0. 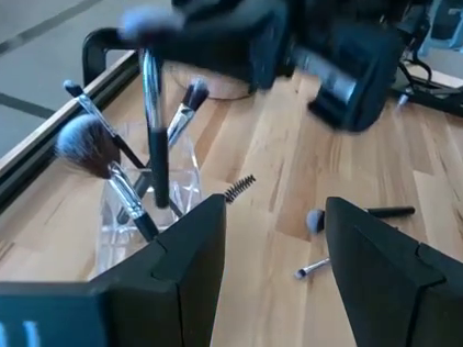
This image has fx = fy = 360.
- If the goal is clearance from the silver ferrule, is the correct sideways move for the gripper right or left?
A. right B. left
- A
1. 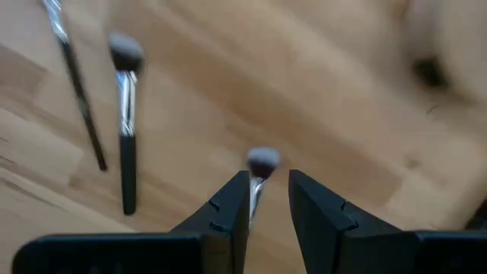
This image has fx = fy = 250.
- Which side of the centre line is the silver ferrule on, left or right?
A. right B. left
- B
